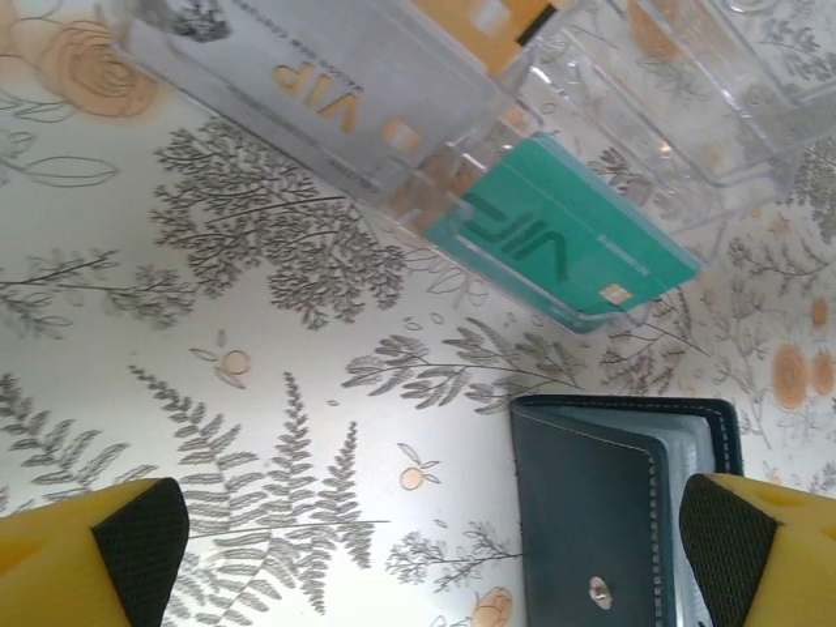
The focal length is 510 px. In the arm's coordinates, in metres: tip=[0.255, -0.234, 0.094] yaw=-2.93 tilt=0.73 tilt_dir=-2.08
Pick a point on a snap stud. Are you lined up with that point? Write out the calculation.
Snap stud: at (598, 592)
Where the gripper would land if it went straight down: (304, 439)
Gap right in the picture ≈ 0.080 m
Gap up in the picture ≈ -0.049 m
Picture right, in the arm's axes = (cos(yaw), sin(yaw)) = (cos(-2.93), sin(-2.93)) = (-0.978, -0.210)
Picture up, in the arm's axes = (-sin(yaw), cos(yaw)) = (0.210, -0.978)
Move = gap right · picture right + gap up · picture up = 0.080 · (-0.978, -0.210) + (-0.049) · (0.210, -0.978) = (-0.089, 0.031) m
Target = tip + move = (0.255, -0.234) + (-0.089, 0.031) = (0.166, -0.203) m
Distance to move = √((-0.089)² + 0.031²) = 0.094 m
Lined up (within 0.02 m)? 0.094 ≥ 0.02, so no
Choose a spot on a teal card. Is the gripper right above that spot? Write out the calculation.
Teal card: at (563, 241)
Where the gripper would land if it went straight down: (304, 439)
Gap right in the picture ≈ 0.082 m
Gap up in the picture ≈ 0.065 m
Picture right, in the arm's axes = (cos(yaw), sin(yaw)) = (cos(-2.93), sin(-2.93)) = (-0.978, -0.210)
Picture up, in the arm's axes = (-sin(yaw), cos(yaw)) = (0.210, -0.978)
Move = gap right · picture right + gap up · picture up = 0.082 · (-0.978, -0.210) + 0.065 · (0.210, -0.978) = (-0.067, -0.081) m
Target = tip + move = (0.255, -0.234) + (-0.067, -0.081) = (0.188, -0.315) m
Distance to move = √((-0.067)² + (-0.081)²) = 0.105 m
Lined up (within 0.02 m)? 0.105 ≥ 0.02, so no
